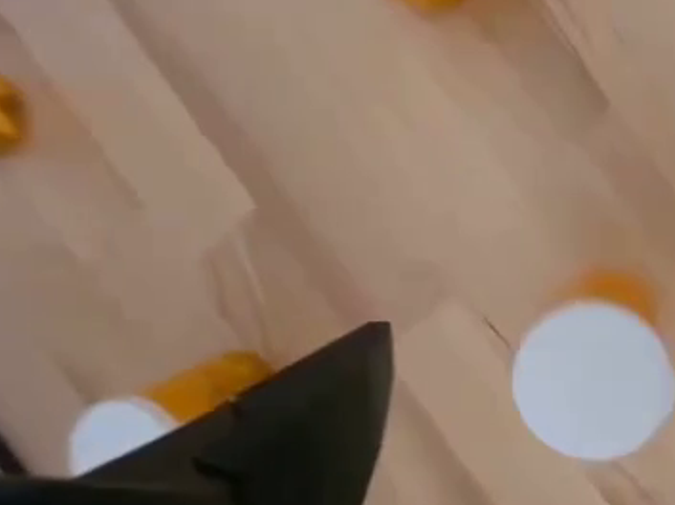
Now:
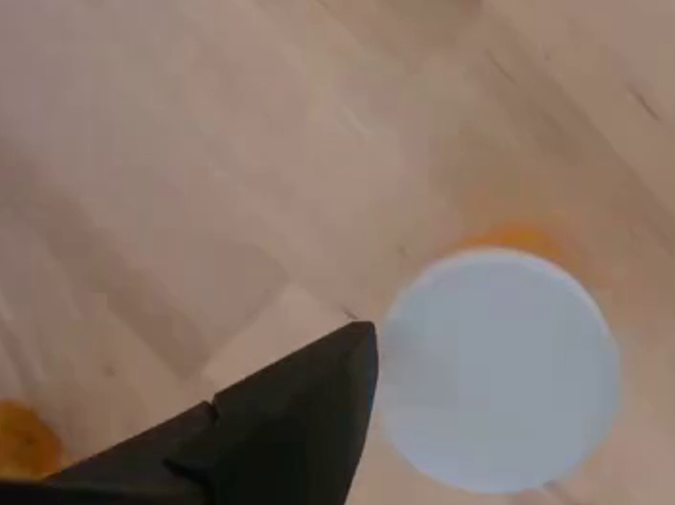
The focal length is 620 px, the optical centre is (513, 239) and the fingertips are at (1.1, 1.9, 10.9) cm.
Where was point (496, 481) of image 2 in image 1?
[575, 447]
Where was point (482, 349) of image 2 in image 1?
[585, 363]
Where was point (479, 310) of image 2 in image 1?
[586, 339]
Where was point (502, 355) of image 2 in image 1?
[597, 369]
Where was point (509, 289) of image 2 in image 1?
[607, 328]
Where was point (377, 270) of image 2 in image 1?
[511, 294]
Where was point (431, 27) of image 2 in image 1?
[569, 122]
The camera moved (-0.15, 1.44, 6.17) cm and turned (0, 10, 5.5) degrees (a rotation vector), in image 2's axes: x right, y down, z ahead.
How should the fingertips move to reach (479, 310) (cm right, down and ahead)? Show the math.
Match in image 1: (586, 339)
Lens distortion: small
With the camera's turn undone = (586, 339) rotated by (0, -10, -5.5) degrees = (487, 336)
Shift in y = 336 - 310 = 26 px
Pixels from centre = 336 - 239 = 97 px
Depth = (focal length × move down - pixels from centre × move ahead) / shift = (620 × 1.44 - 97 × 6.17) / 26 = (892.8 - 598.49) / 26 = 294.31 / 26 = 11.3 cm
Right of the camera = (x - centre x) × depth / focal length = (479 - 513) × 11.3 / 620 = -0.6 cm
Down from the camera = (y - centre y) × depth / focal length = (310 - 239) × 11.3 / 620 = 1.3 cm
From the fingertips = (right, down, depth) - fingertips = (-0.6, 1.3, 11.3) - (1.1, 1.9, 10.9) = (-1.7, -0.6, 0.4) cm
Between the fingers? maybe
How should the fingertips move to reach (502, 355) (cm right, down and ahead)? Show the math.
Match in image 1: (597, 369)
Lens distortion: small
With the camera's turn undone = (597, 369) rotated by (0, -10, -5.5) degrees = (500, 364)
Shift in y = 364 - 355 = 9 px, too small to triangulate
Estimated depth ≈ 10.8 cm
Right of the camera = (x - centre x) × depth / focal length = (502 - 513) × 10.8 / 620 = -0.2 cm
Down from the camera = (y - centre y) × depth / focal length = (355 - 239) × 10.8 / 620 = 2.0 cm
From the fingertips = (right, down, depth) - fingertips = (-0.2, 2.0, 10.8) - (1.1, 1.9, 10.9) = (-1.3, 0.1, -0.1) cm
Between the fingers? yes
